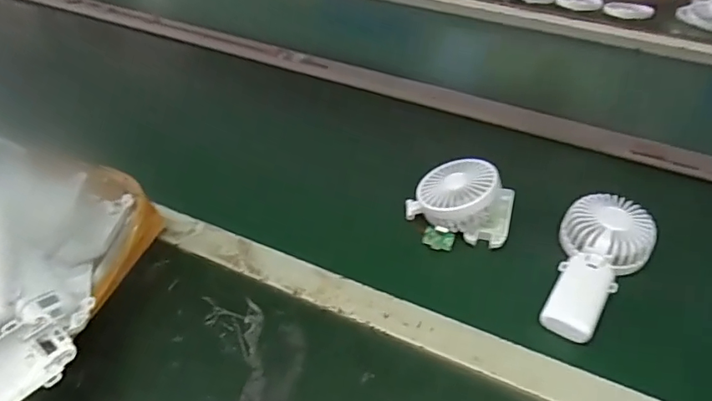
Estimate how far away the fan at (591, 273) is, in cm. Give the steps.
Opposite edges: (625, 198), (557, 335)
Physical span: about 15.2 cm
Span in pixels = sqrt((625 - 557)^2 + (335 - 198)^2) = 153 px
Focal length: about 520 px
Depth = focal length * physical span / span in pixels = 520 * 15.2 / 153 = 51.7 cm
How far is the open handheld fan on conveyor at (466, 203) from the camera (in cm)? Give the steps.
Opposite edges: (404, 203), (513, 203)
Physical span: about 11.9 cm
Span in pixels = 513 - 404 = 109 px
Depth = focal length * physical span / span in pixels = 520 * 11.9 / 109 = 56.8 cm
